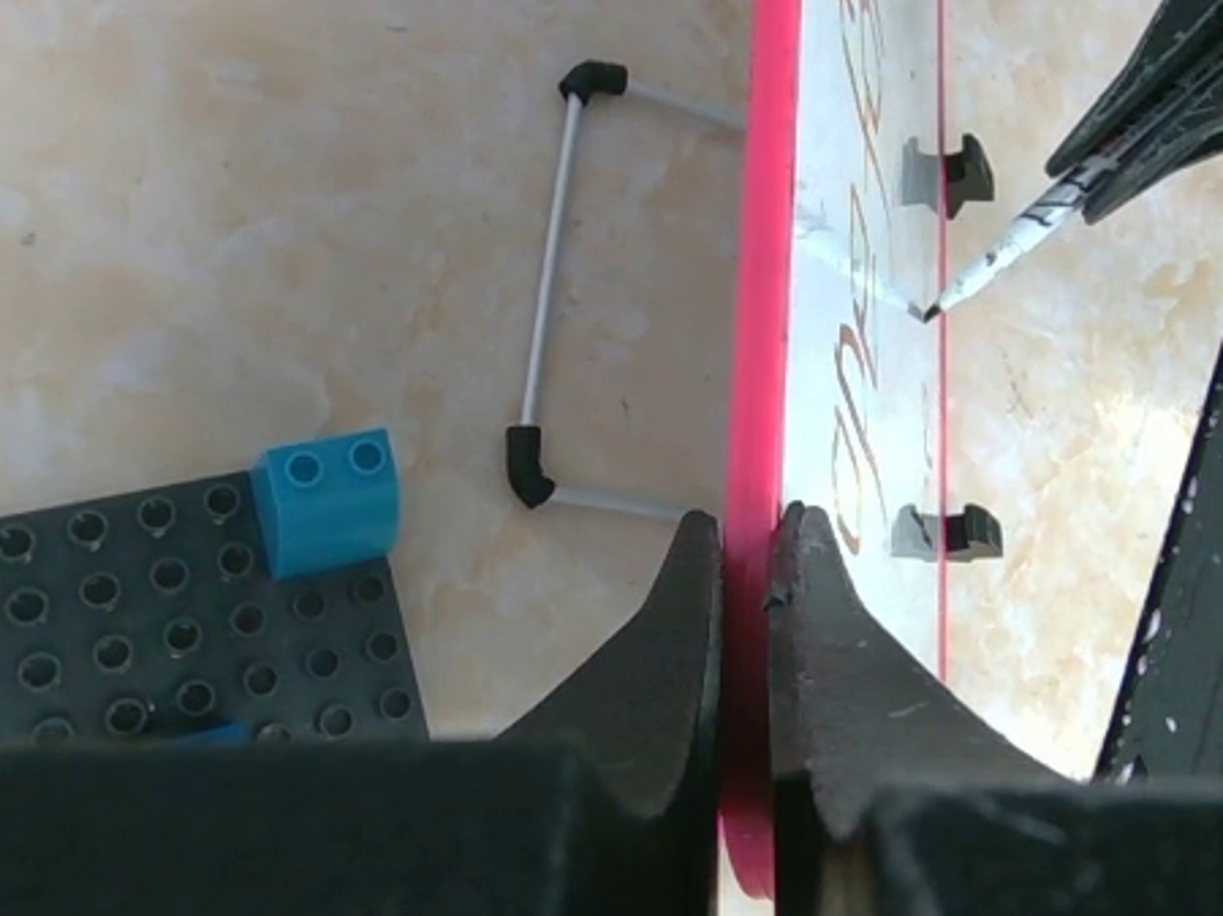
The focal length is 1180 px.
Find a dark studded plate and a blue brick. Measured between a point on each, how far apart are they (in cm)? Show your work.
Dark studded plate: pixel (101, 631), depth ~ 29.2 cm
Blue brick: pixel (330, 501), depth ~ 30.0 cm
Gap in the image plane ~ 6.4 cm
Depth gap = 30.0 - 29.2 = 0.8 cm
Total distance = sqrt(gap in the image plane**2 + depth gap**2) = sqrt(6.4**2 + 0.8**2) = 6.4 cm
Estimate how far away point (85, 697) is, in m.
0.287
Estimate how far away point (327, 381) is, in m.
0.344
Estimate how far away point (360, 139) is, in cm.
36.7
